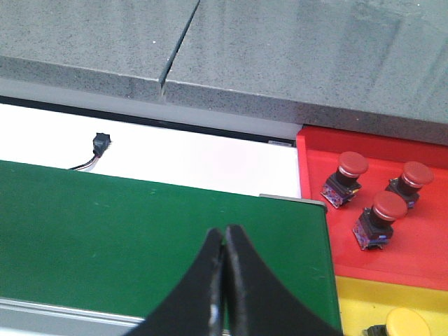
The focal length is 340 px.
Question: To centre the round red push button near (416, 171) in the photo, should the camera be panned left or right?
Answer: right

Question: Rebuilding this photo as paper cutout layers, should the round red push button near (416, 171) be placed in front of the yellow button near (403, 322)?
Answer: no

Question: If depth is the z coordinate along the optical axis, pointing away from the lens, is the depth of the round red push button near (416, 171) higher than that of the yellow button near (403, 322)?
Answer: yes

